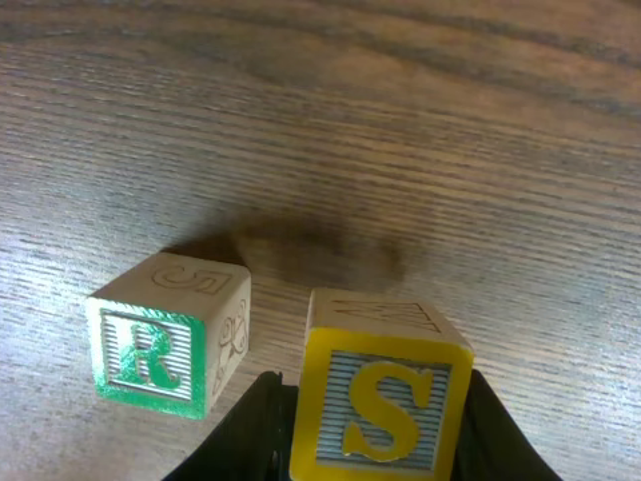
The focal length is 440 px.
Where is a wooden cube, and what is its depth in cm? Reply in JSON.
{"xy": [168, 314], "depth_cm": 9.9}
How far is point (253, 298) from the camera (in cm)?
13.0
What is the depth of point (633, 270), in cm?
11.1
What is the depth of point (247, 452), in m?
0.060
